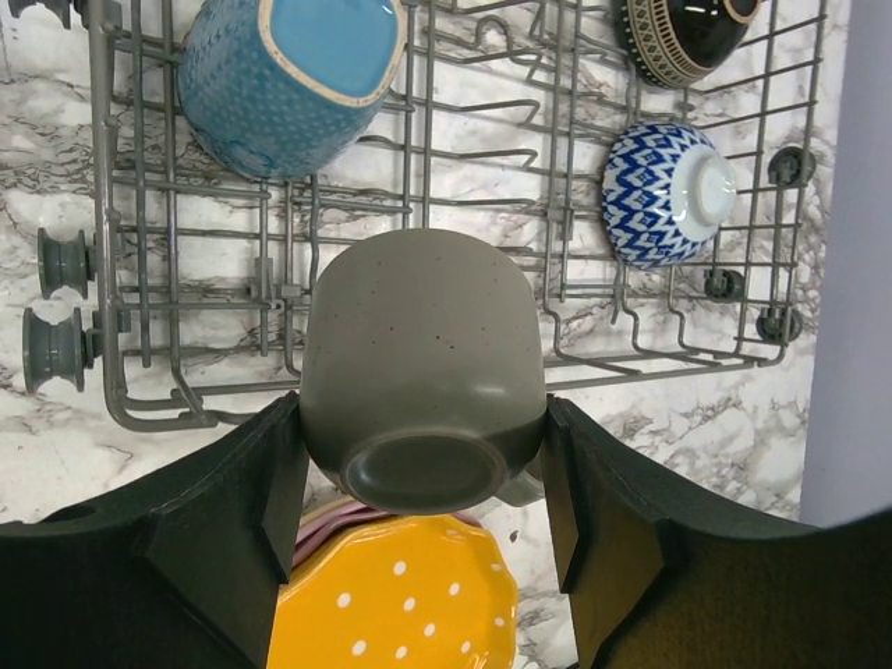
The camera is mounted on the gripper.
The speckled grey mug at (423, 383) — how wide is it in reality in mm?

57 mm

